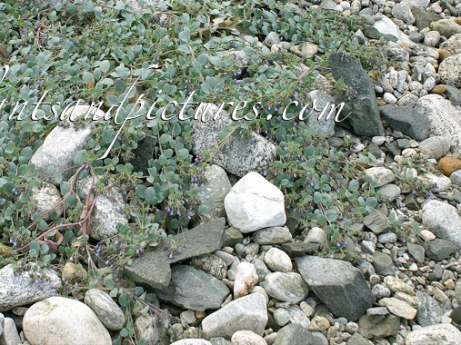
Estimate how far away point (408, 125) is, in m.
1.982
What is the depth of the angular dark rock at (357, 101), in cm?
213.8
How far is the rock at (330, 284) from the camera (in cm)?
150.2
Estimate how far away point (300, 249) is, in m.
1.683
